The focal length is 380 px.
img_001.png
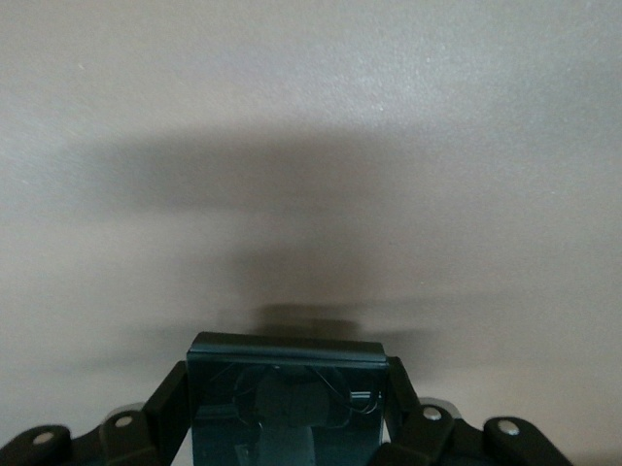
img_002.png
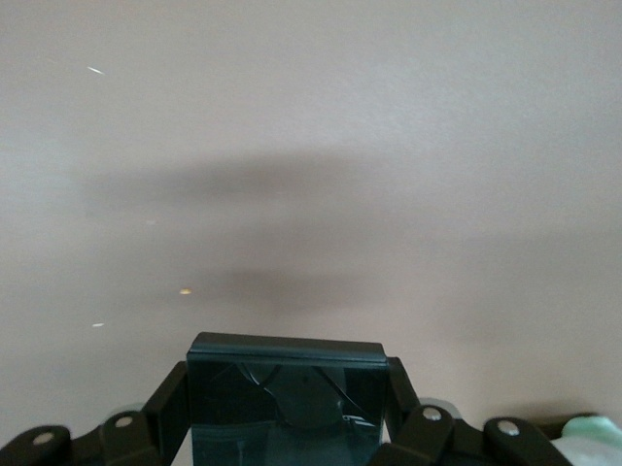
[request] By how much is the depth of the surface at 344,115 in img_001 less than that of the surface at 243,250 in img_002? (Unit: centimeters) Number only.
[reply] 15.6
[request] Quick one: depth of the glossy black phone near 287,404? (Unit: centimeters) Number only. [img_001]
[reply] 13.5
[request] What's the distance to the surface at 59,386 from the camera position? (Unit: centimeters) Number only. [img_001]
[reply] 18.0
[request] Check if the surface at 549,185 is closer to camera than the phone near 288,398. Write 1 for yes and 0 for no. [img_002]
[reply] 0
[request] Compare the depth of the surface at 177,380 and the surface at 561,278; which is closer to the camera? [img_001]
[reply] surface at 177,380
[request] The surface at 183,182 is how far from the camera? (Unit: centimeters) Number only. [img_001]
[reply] 15.3
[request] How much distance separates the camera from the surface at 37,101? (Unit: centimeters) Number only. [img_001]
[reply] 14.7
